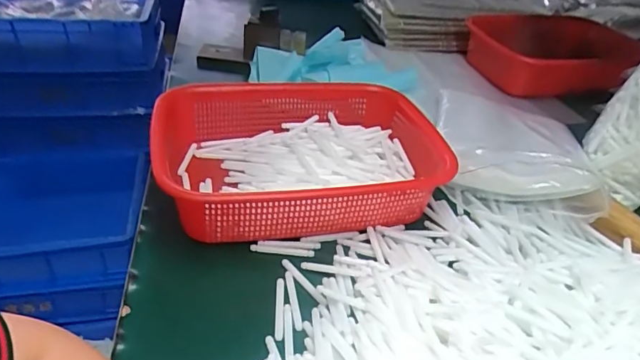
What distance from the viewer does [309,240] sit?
445 millimetres

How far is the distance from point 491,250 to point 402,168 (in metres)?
0.13

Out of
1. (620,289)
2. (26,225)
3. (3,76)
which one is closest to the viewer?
(620,289)

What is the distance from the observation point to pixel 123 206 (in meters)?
1.05

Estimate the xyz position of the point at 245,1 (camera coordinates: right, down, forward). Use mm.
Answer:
(-158, -379, 1005)

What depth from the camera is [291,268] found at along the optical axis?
416 millimetres

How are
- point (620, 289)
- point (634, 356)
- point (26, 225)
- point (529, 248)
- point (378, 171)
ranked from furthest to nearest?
1. point (26, 225)
2. point (378, 171)
3. point (529, 248)
4. point (620, 289)
5. point (634, 356)

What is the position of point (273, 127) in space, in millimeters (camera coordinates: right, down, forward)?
(-55, -62, 561)

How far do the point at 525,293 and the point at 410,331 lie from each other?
11.2cm

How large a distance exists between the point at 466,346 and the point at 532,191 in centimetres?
22.8

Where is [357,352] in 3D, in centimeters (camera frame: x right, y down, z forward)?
(2.8, 12.6, 34.8)

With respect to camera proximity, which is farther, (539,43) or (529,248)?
(539,43)

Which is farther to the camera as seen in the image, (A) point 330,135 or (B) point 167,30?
(B) point 167,30

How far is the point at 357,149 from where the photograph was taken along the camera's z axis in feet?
1.76

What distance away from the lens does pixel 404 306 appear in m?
0.38

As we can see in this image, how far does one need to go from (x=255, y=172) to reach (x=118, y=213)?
673mm

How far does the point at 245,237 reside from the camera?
1.412 ft

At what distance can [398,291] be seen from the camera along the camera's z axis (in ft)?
1.27

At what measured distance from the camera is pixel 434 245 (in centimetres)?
45.5

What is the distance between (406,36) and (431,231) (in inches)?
18.84

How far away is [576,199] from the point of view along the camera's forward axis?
48.4 centimetres

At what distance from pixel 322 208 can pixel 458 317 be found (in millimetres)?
143

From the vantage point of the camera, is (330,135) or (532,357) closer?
(532,357)
